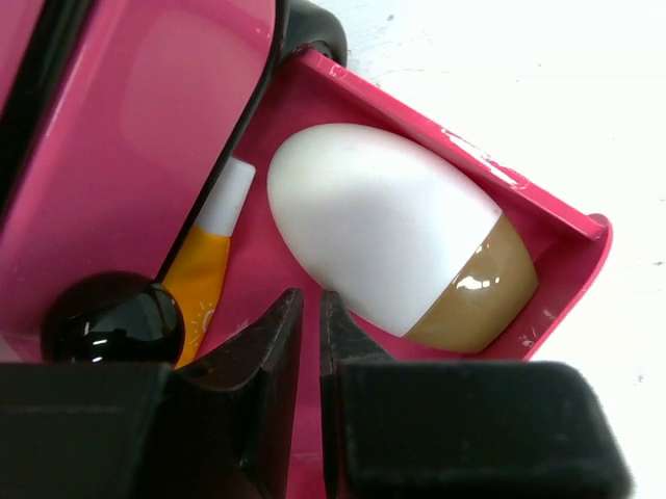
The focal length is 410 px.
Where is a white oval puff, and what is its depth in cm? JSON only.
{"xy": [379, 222], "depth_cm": 12.7}
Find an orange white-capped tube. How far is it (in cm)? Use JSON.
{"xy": [203, 264], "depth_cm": 14.6}
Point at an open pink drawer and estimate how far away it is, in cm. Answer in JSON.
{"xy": [395, 110], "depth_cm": 12.2}
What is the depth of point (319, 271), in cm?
14.1
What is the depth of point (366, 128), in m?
0.136
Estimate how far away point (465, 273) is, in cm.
12.3
